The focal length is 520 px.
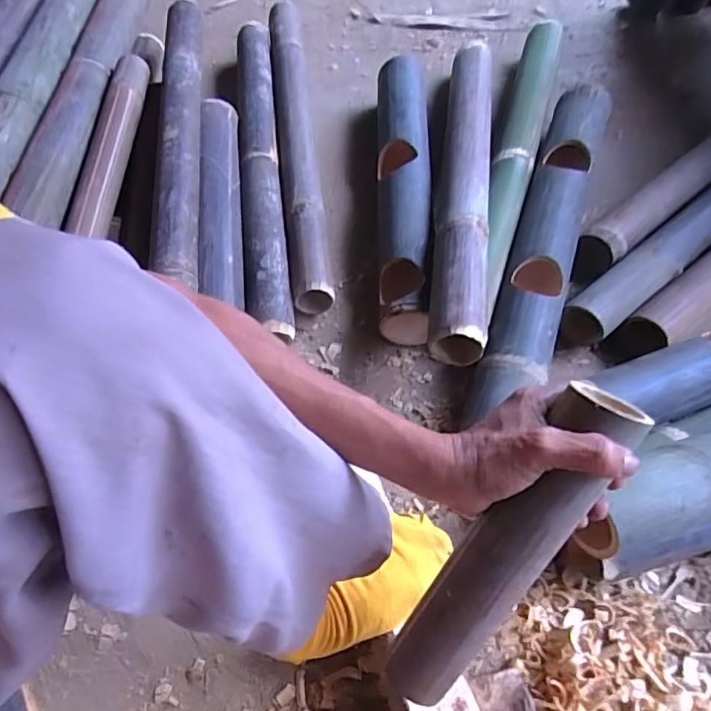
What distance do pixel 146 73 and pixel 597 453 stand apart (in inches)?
33.32

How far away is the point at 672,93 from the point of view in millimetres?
927

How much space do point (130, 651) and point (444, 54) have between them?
106.3 centimetres

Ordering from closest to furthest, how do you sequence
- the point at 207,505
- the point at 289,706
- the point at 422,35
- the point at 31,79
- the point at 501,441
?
the point at 207,505
the point at 501,441
the point at 289,706
the point at 31,79
the point at 422,35

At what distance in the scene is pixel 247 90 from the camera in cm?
86.0

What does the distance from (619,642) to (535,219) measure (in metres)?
0.496

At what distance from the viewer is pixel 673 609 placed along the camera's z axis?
57.2cm

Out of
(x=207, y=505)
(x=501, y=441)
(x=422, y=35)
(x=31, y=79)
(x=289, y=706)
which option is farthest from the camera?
(x=422, y=35)

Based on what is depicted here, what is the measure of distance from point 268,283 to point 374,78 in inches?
20.00

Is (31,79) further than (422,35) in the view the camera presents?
No

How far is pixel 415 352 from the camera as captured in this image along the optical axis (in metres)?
0.706

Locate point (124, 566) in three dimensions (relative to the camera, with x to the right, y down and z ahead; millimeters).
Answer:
(-95, 87, 198)

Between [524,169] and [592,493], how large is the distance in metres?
0.574

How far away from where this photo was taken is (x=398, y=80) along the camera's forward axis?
0.855 metres

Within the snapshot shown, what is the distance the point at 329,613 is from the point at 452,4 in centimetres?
120.5

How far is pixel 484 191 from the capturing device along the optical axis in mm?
713

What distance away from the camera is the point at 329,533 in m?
0.349

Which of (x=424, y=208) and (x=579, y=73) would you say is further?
(x=579, y=73)

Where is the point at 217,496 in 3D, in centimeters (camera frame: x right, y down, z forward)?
(-6.0, 6.0, 21.0)

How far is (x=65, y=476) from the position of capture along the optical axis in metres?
0.152

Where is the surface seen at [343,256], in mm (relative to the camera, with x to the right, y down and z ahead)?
(-26, -142, 774)

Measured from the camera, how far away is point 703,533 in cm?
55.1

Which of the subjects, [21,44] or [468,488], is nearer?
[468,488]
